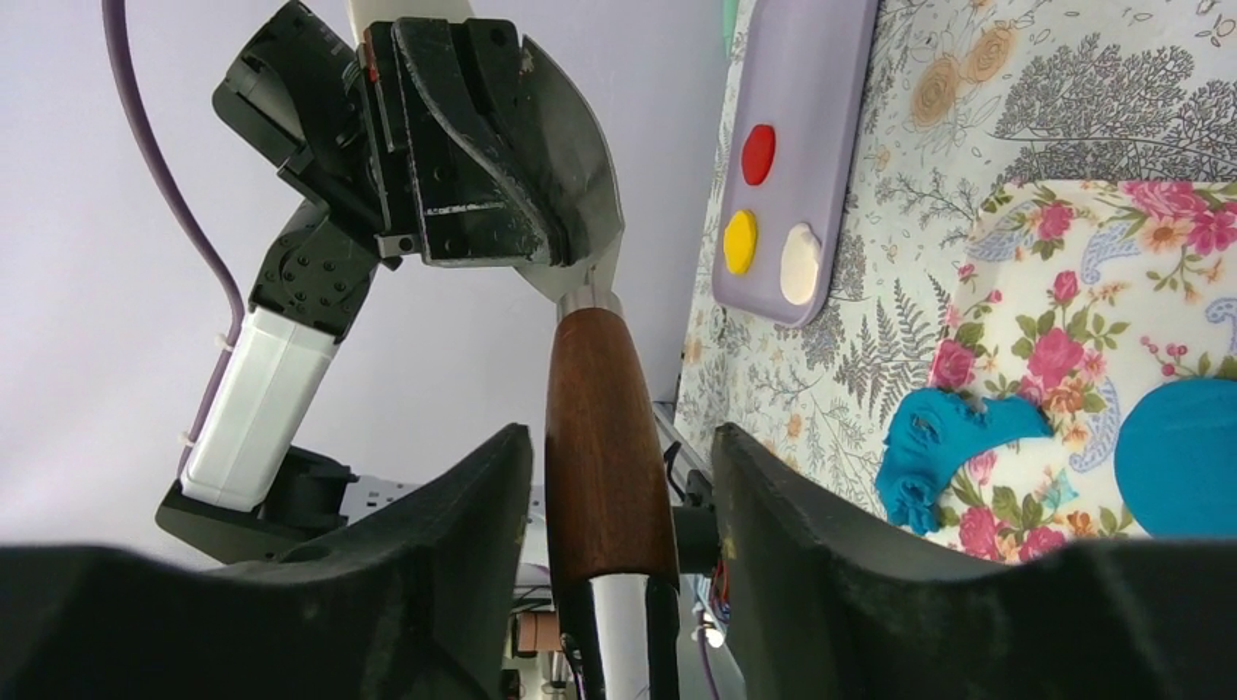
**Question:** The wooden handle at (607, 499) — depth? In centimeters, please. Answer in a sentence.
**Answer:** The distance between the lens and the wooden handle at (607, 499) is 11.6 cm.

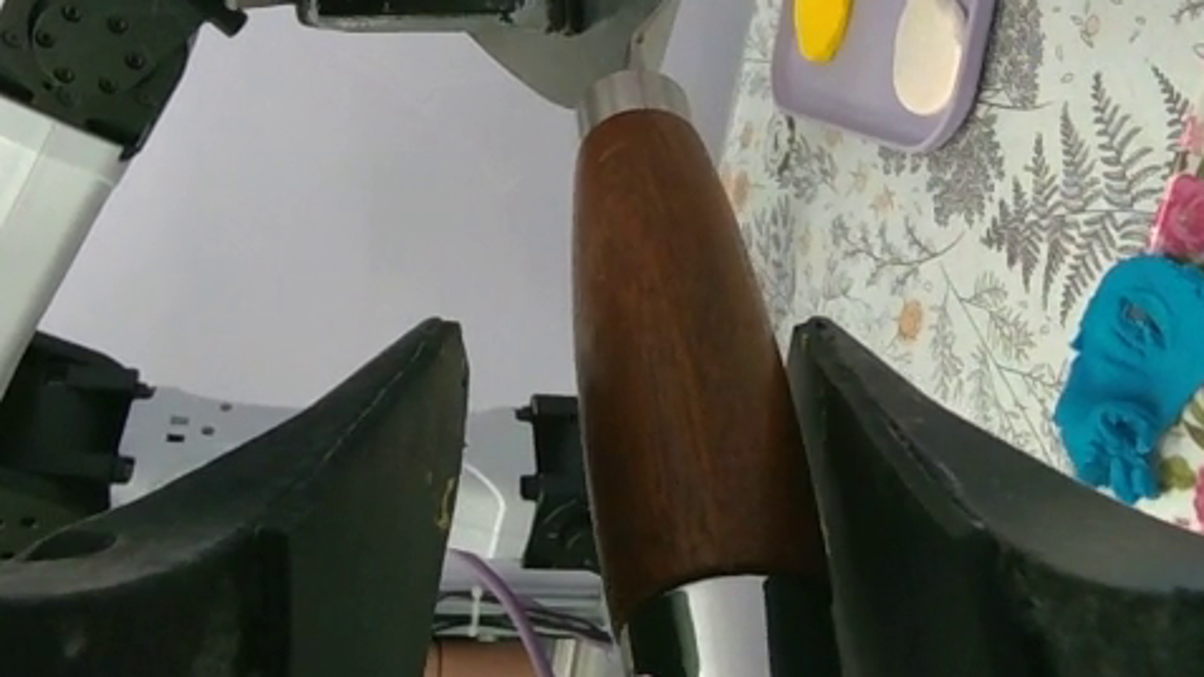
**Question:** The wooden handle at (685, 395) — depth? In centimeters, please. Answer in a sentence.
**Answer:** The distance between the lens and the wooden handle at (685, 395) is 11.8 cm.

